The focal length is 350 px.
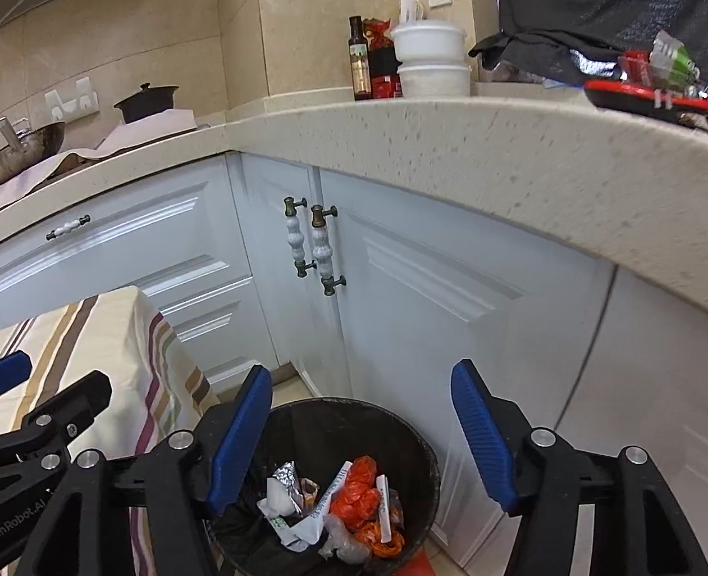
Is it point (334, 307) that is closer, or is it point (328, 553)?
point (328, 553)

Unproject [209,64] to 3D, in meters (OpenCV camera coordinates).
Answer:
(-0.536, -0.813, 0.988)

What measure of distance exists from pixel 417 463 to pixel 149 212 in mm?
692

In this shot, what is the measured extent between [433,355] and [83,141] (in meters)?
1.29

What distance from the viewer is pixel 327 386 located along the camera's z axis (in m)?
0.72

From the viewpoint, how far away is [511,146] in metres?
0.14

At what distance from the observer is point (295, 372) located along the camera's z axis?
1.05 meters

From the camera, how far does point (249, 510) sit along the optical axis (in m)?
0.37

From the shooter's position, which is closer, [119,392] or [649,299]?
[649,299]

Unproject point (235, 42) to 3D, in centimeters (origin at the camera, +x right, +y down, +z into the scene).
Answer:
(-37.0, -75.5, 82.0)

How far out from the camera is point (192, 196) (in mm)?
681

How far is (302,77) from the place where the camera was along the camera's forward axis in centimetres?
75.0

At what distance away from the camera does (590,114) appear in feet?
0.32

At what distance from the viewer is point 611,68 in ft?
1.38

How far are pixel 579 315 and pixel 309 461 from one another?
1.323 ft

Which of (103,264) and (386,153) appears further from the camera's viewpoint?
(103,264)

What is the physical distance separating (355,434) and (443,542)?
1.024 ft

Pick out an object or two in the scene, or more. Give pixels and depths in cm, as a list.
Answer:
- black bin (412, 441): 37.7 cm
